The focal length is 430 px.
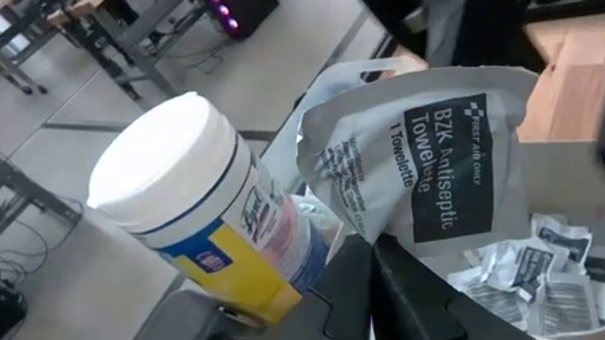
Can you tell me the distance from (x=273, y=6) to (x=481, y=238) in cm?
368.2

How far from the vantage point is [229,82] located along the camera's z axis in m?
3.060

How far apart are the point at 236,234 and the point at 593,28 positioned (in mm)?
445

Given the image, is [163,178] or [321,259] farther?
[321,259]

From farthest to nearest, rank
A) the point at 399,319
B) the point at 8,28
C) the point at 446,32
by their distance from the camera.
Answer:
the point at 8,28, the point at 446,32, the point at 399,319

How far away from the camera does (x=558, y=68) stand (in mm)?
445

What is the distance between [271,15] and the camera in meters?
3.523

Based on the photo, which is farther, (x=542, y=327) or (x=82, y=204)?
(x=82, y=204)

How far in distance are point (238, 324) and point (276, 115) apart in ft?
6.762

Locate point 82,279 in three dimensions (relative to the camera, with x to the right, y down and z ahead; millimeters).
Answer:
(-1151, 576, 2347)

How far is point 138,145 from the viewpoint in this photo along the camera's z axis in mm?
310

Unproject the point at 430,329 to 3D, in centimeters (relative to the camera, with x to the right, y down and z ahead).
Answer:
(1.9, 2.3, 6.1)

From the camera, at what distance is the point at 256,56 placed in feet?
10.236

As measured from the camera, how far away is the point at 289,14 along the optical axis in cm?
334.5

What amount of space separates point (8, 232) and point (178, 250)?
309.1 cm

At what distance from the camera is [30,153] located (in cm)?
407.9

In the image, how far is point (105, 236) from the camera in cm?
253.4

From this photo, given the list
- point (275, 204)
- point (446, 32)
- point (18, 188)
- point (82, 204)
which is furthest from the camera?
point (82, 204)

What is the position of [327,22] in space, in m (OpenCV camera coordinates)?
(0.172, -0.983, 2.915)

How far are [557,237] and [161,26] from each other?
12.449 feet

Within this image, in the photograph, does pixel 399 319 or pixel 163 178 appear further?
pixel 163 178

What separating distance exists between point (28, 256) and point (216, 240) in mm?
2909

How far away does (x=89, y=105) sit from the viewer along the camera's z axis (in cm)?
414.1
